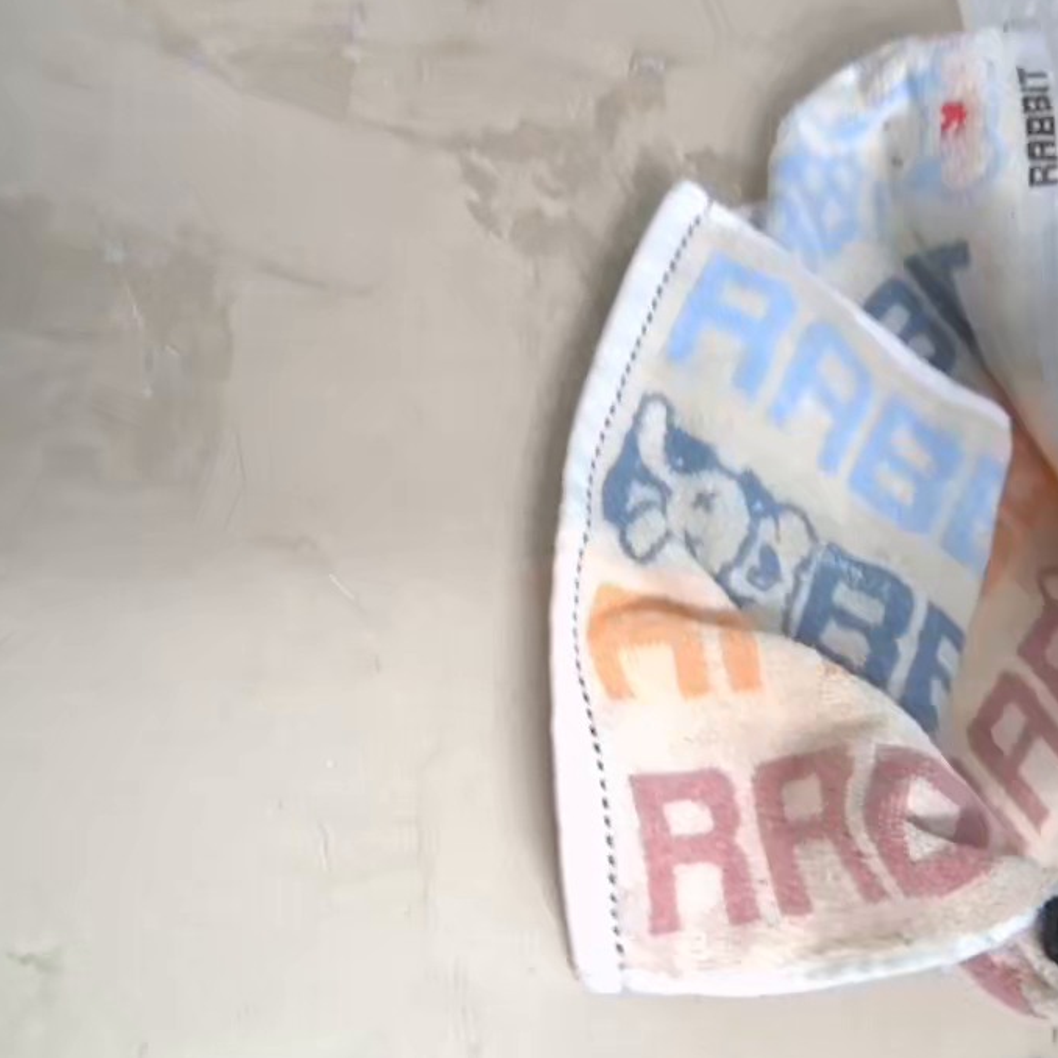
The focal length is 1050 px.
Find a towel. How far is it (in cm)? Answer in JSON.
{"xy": [869, 617], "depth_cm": 36.2}
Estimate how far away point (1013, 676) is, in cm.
37.9
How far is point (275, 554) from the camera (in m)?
0.299
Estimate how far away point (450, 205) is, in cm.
35.0
